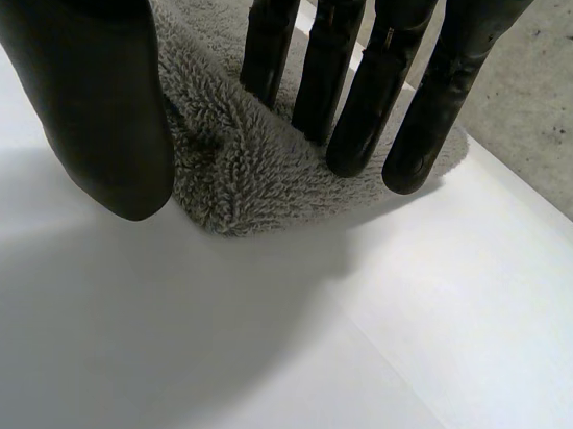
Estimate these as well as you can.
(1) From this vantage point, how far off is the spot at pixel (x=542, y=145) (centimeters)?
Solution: 55.9cm from the camera.
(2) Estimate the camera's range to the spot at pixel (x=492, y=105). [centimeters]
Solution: I'd estimate 58.4cm.
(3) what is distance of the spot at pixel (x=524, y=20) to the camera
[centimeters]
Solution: Close to 54.2cm.
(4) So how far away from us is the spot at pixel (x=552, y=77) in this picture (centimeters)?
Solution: It's about 53.8cm away.
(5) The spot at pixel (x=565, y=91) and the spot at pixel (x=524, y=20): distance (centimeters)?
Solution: I'd say 10.9cm.
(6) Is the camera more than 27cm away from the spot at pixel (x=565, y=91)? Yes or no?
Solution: yes
